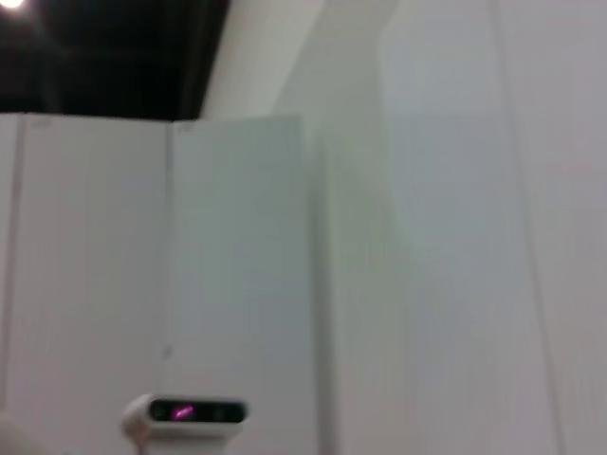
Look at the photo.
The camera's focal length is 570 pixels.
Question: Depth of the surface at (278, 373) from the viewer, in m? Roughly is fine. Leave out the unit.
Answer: 1.22

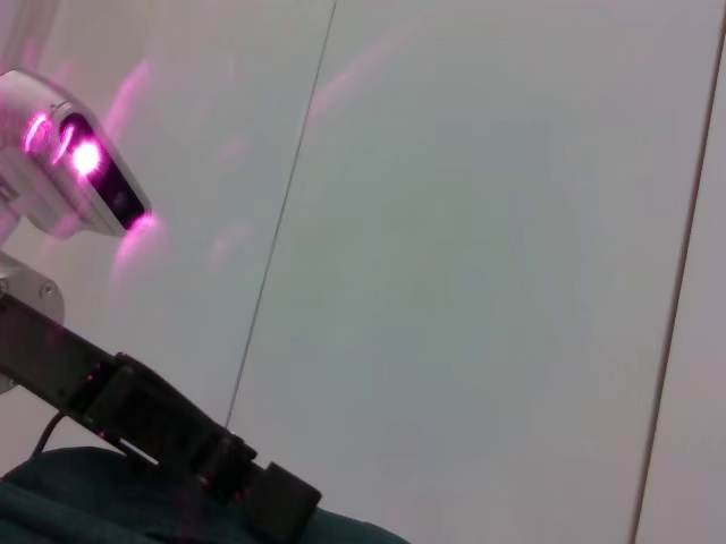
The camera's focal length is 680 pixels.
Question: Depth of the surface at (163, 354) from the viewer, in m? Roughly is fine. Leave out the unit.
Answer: 0.67

